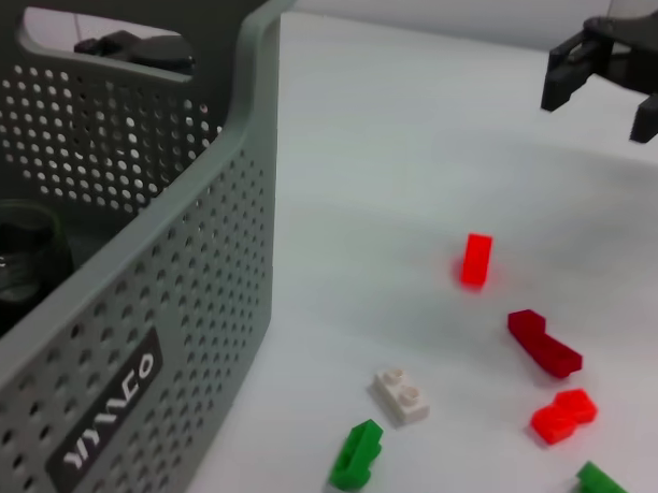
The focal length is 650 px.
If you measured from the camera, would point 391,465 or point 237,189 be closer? point 237,189
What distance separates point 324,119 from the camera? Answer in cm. 62.1
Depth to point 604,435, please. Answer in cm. 34.1
